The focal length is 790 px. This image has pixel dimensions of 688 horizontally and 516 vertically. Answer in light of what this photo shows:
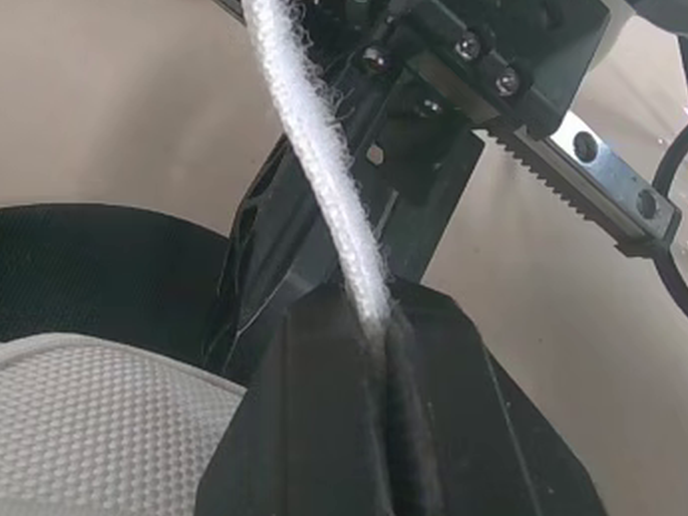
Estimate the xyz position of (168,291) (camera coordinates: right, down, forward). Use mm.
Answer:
(-34, 6, 149)

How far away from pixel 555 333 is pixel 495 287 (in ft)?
0.076

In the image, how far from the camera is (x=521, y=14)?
0.458 feet

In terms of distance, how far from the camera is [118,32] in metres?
0.205

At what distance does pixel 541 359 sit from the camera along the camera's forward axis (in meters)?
0.225

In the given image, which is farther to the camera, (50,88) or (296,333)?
(50,88)

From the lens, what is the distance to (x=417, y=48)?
5.52 inches

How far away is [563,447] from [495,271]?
17.3 cm

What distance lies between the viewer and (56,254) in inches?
5.52

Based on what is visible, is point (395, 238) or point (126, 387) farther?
point (395, 238)

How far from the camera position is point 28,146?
166 mm

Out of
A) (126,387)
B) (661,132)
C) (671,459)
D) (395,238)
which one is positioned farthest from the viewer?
(661,132)

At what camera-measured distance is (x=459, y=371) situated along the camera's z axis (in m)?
0.070

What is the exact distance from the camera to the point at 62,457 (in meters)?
0.086

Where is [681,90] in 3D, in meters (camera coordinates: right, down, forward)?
(0.178, -0.089, 0.429)

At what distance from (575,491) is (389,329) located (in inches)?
0.93

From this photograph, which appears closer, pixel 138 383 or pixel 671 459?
pixel 138 383

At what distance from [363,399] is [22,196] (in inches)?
4.59

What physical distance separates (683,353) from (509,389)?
0.224m

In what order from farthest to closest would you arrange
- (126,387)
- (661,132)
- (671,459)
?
(661,132), (671,459), (126,387)

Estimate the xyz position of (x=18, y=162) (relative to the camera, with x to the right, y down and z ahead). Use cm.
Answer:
(-6.9, -2.0, 16.2)

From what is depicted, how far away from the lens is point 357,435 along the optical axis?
0.207ft
